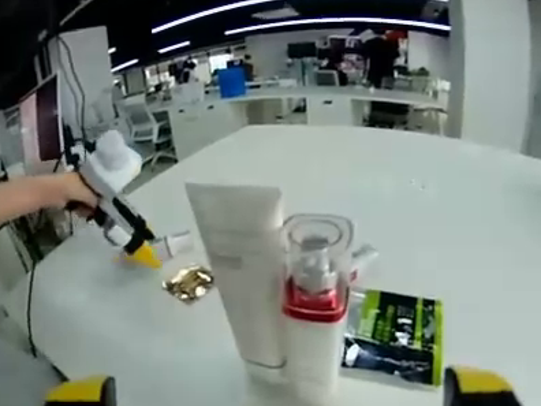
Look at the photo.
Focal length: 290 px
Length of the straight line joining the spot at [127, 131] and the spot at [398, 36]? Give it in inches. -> 195.1 inches
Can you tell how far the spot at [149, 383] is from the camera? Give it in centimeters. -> 22.7 centimeters
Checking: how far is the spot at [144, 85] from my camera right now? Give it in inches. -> 193.6 inches
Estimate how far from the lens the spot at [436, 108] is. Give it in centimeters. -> 216.9 centimeters
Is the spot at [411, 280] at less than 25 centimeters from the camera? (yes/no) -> no
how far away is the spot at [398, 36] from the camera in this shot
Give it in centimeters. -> 448.0 centimeters
